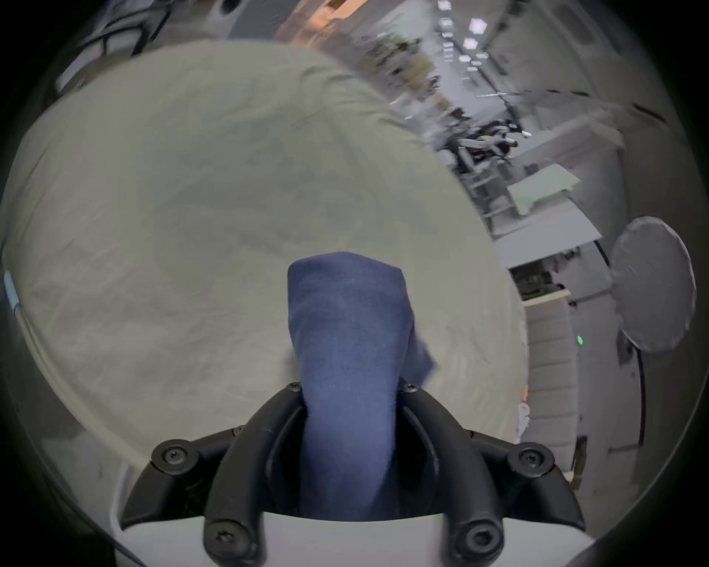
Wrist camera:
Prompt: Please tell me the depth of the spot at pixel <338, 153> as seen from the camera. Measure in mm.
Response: Maybe 307 millimeters.

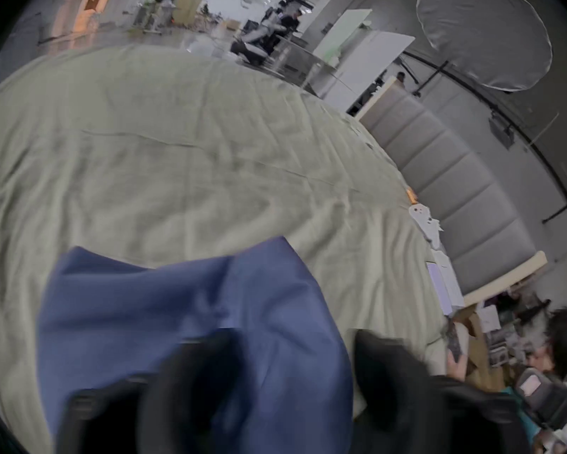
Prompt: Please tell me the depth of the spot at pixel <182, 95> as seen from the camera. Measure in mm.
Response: Maybe 320 millimeters.

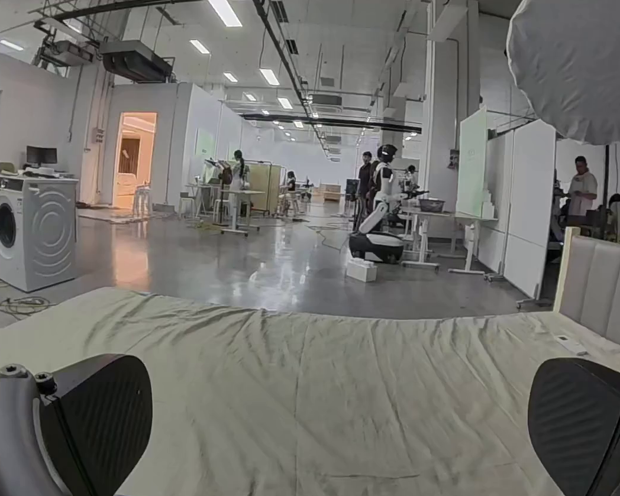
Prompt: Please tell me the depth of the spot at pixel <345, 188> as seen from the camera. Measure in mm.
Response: Maybe 7372 millimeters.

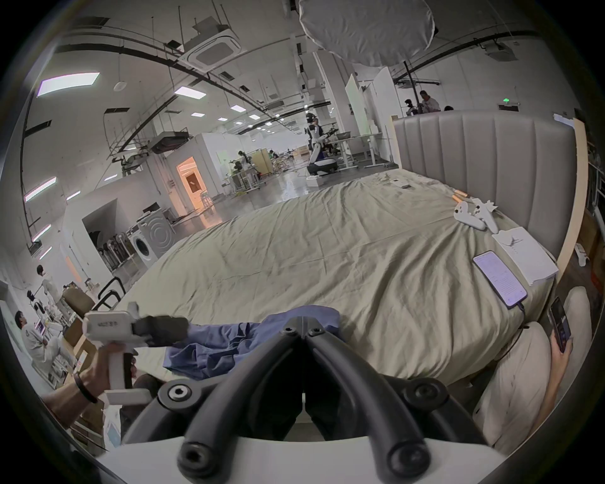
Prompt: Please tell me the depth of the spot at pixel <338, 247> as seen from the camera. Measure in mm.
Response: Maybe 532 millimeters.

